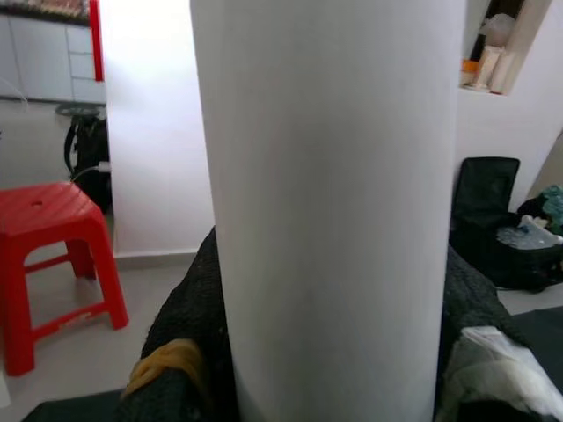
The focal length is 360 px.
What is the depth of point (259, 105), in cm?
5.6
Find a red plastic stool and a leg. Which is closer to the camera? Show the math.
Red plastic stool: at (53, 210), depth ≈ 87.4 cm
Leg: at (330, 211), depth ≈ 5.6 cm
Depths: 5.6 < 87.4
Answer: leg
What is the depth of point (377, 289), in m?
0.056
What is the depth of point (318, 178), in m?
0.055
